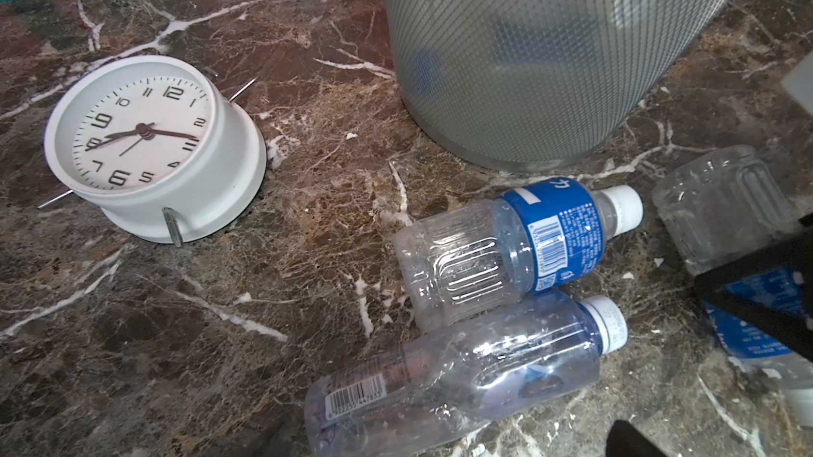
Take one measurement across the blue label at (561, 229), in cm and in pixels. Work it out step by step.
True span ≈ 4.4 cm
Edge pixels: (529, 239), (600, 218)
Apparent span = sqrt((600 - 529)^2 + (239 - 218)^2) = 74 px
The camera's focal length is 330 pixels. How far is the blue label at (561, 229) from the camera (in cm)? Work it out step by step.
Depth = focal length * true span / apparent span = 330 * 4.4 / 74 = 19.6 cm
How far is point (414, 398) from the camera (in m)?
0.161
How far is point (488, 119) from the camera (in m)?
0.216
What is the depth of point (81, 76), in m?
0.278
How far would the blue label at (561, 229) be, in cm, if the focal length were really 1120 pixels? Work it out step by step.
Depth = focal length * true span / apparent span = 1120 * 4.4 / 74 = 66.6 cm
